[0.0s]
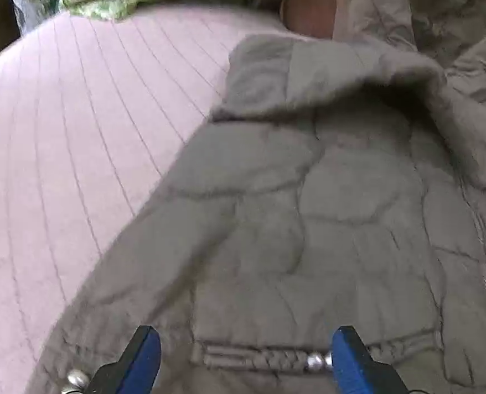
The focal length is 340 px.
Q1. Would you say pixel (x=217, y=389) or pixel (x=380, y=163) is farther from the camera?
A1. That's pixel (x=380, y=163).

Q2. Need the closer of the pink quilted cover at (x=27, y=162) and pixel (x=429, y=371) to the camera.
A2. Pixel (x=429, y=371) sits closer.

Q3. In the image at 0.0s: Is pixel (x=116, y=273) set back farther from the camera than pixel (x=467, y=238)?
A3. No.

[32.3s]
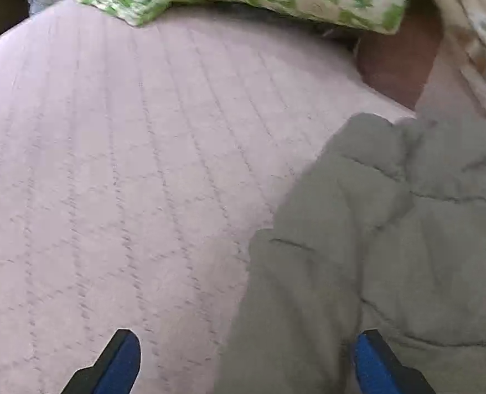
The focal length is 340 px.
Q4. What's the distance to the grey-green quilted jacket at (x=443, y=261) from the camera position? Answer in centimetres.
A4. Depth: 12.9 centimetres.

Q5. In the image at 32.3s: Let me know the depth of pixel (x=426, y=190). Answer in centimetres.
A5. Close to 17.2 centimetres.

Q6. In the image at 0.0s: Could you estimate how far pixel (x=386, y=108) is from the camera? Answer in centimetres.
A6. It's roughly 33.9 centimetres from the lens.

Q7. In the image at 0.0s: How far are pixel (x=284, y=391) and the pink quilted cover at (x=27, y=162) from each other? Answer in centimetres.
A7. About 30.5 centimetres apart.

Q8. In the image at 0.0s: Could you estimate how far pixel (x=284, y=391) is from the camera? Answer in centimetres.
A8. The camera is 14.7 centimetres from pixel (x=284, y=391).

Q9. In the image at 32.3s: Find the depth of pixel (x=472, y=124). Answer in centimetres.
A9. Estimated at 20.0 centimetres.

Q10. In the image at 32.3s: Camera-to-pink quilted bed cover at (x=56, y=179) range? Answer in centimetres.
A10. 23.5 centimetres, roughly.

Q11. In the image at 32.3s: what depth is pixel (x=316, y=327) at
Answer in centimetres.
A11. About 11.1 centimetres from the camera.

